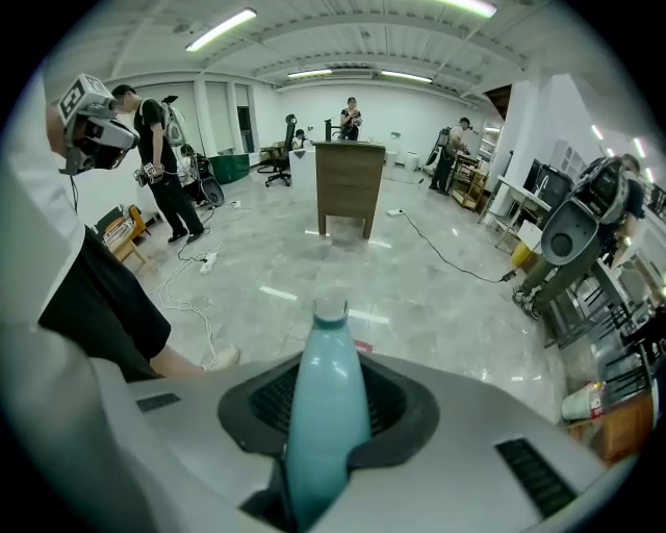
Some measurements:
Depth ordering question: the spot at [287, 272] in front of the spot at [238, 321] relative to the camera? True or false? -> false
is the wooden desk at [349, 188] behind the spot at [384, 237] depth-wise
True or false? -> false
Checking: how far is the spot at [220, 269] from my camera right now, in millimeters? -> 1113 mm
